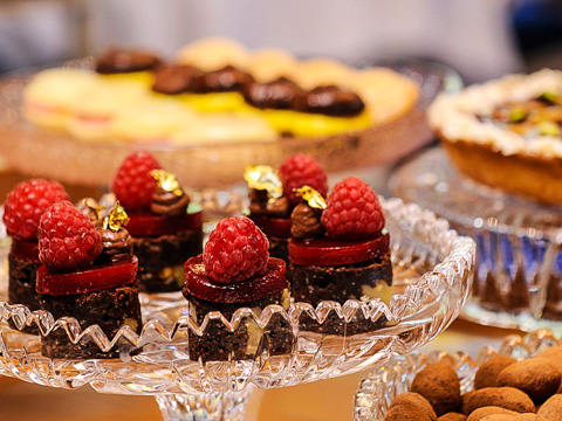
Operator: need width of the raspberry near x=67, y=237
I need it in mm.
Robot: 19 millimeters
Operator: Looking at this picture, how long is the glazed fruit slice near x=235, y=288? I need it in mm.
Robot: 32 millimeters
Operator: How long is the chocolate ganache swirl near x=116, y=235 at its longest point? I need it in mm.
Robot: 20 millimeters
